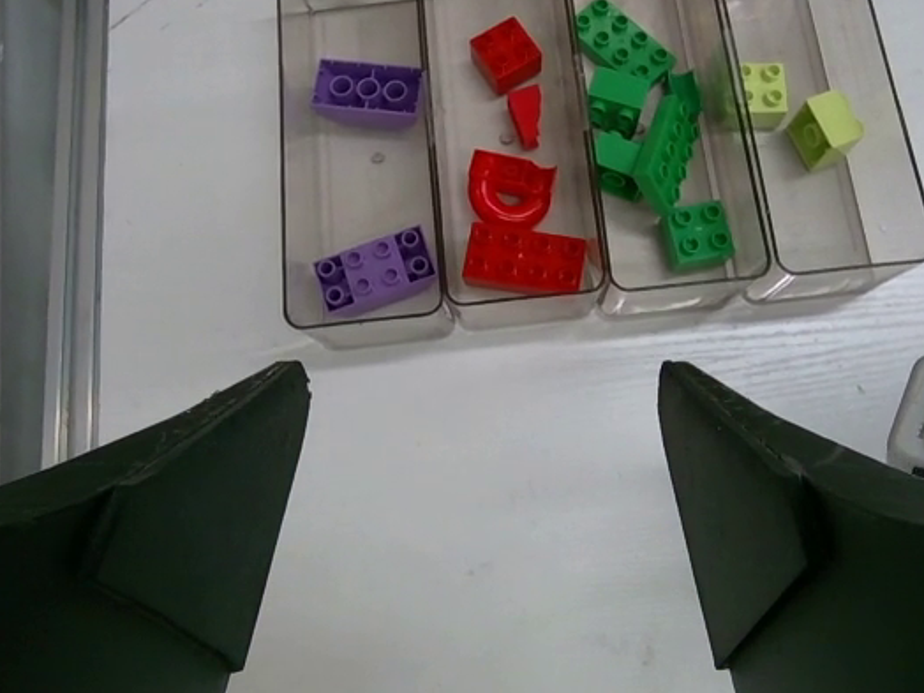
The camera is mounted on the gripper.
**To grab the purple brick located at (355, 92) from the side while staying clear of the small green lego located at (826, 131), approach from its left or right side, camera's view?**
left

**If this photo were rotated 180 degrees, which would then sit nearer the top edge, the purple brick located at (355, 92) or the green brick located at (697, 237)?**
the green brick

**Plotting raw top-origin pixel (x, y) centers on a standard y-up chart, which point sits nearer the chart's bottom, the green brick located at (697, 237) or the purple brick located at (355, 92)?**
the purple brick

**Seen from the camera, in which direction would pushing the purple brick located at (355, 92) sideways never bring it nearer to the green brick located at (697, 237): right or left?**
left

